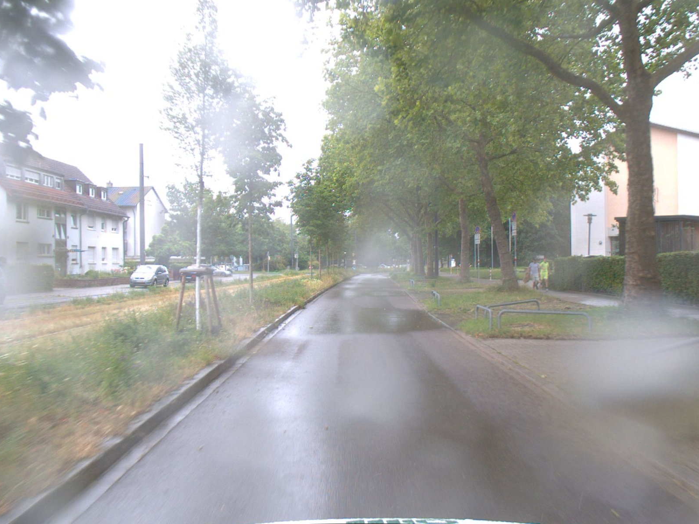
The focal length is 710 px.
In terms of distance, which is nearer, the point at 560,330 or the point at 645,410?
the point at 645,410

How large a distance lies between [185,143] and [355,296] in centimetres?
1891

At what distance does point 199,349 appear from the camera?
37.9ft

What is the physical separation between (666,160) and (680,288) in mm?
55185

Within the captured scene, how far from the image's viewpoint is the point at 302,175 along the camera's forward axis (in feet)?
134

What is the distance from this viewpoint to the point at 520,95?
59.9 feet

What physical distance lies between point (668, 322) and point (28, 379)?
1180 cm

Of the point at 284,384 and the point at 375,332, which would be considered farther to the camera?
the point at 375,332

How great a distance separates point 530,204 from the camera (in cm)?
3273

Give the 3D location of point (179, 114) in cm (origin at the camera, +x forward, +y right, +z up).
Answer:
(1328, -318, 264)

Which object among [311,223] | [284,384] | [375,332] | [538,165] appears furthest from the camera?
[311,223]

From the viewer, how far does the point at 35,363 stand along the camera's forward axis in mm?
8067

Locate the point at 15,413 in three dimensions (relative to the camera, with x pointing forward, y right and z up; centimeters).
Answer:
(610, -285, -124)

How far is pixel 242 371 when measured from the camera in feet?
32.8

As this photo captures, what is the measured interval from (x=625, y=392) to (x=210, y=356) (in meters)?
5.53

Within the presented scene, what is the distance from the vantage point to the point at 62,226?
57692 millimetres

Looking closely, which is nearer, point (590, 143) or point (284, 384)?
point (284, 384)

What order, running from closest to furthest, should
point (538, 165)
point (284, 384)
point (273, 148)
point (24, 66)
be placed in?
point (24, 66) < point (284, 384) < point (273, 148) < point (538, 165)

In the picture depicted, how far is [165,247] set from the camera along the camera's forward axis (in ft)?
244

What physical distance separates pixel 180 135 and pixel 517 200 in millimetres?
23445

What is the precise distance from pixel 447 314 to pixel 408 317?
1.39 meters

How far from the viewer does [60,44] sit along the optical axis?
18.5 ft

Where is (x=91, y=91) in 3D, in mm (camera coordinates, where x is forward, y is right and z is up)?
(5796, -2102, 1330)
